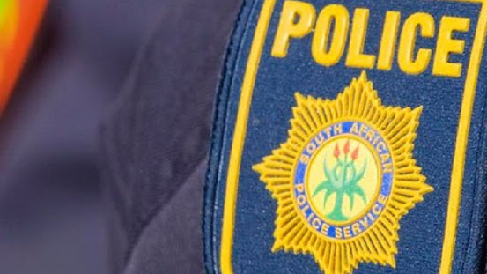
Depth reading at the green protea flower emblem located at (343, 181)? Around 13.2 inches.
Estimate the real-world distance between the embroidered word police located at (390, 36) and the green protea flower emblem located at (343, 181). Around 1.2 inches.
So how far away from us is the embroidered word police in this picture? Around 13.1 inches.
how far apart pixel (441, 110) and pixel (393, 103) Around 0.4 inches.
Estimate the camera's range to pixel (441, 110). Around 12.8 inches.
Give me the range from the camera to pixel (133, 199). Around 15.0 inches.
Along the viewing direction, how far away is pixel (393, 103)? Around 12.9 inches.
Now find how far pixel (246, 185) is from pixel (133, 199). Around 1.9 inches.
